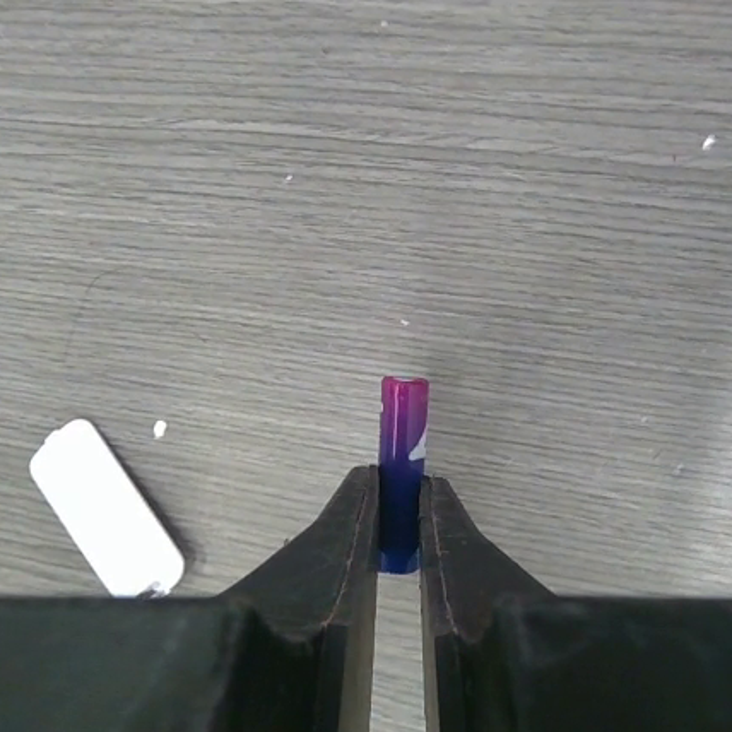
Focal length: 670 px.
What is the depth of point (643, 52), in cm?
17.1
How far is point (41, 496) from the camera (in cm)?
21.1
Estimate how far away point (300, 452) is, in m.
0.195
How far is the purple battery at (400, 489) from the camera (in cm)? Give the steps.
True size: about 4.2 cm
Edge pixels: (397, 572), (405, 378)
Size in the image = sqrt((405 - 397)^2 + (572 - 378)^2) = 194 px
Distance from the camera = focal length * true size / size in the image = 670 * 4.2 / 194 = 14.5 cm
